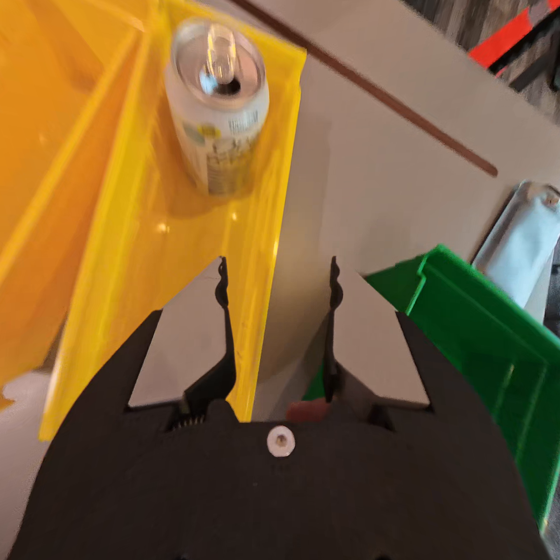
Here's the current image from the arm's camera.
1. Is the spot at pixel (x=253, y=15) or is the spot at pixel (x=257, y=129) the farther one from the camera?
the spot at pixel (x=253, y=15)
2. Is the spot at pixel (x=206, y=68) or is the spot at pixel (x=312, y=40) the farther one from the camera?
the spot at pixel (x=312, y=40)
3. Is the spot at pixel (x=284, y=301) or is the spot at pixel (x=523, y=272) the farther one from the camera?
the spot at pixel (x=523, y=272)
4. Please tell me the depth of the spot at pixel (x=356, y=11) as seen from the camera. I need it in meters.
0.327 m
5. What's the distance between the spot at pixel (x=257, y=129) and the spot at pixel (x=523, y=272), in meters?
0.436 m
